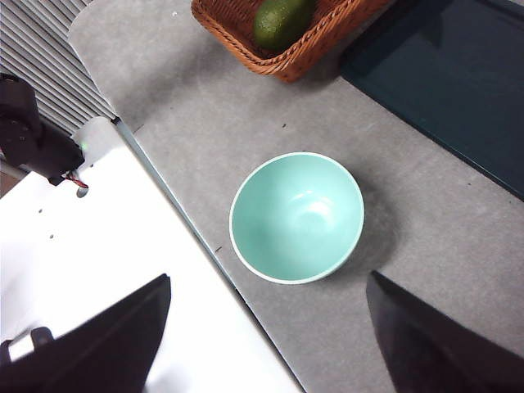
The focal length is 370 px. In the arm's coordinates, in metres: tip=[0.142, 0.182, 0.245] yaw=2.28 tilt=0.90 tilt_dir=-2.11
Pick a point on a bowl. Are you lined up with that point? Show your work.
Bowl: at (296, 221)
Spot straight below the gripper: (366, 344)
Offset right in the image ≈ -0.054 m
Offset up in the image ≈ 0.115 m
Image right, in the arm's axes = (cos(yaw), sin(yaw)) = (cos(2.28), sin(2.28)) = (-0.651, 0.759)
Image up, in the arm's axes = (-sin(yaw), cos(yaw)) = (-0.759, -0.651)
Move = offset right × image right + offset up × image up = -0.054 × (-0.651, 0.759) + 0.115 × (-0.759, -0.651) = (-0.052, -0.116) m
Target = tip + move = (0.142, 0.182) + (-0.052, -0.116) = (0.090, 0.066) m
Length of the move = √((-0.052)² + (-0.116)²) = 0.127 m
Lined up (within 0.02 m)? 0.127 ≥ 0.02, so no
